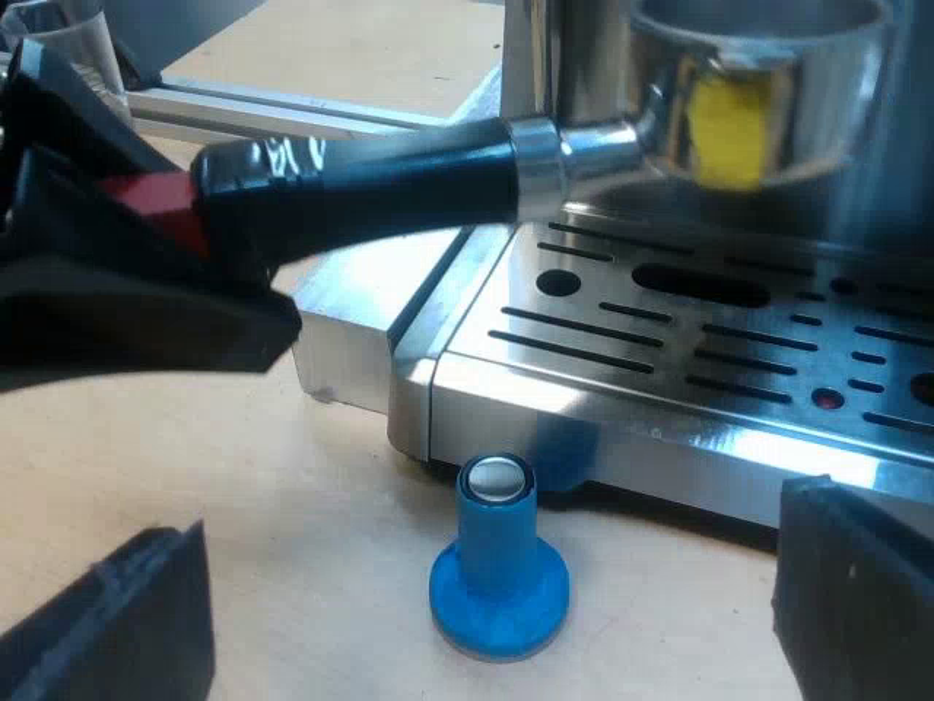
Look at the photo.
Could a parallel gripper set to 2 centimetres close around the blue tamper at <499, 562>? No
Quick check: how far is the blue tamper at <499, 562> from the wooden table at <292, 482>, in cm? 12.0 centimetres
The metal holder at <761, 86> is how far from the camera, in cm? 18.5 centimetres
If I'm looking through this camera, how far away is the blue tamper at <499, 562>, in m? 0.292 metres
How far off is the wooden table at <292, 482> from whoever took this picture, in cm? 37.4 centimetres
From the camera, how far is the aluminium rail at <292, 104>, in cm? 57.4 centimetres
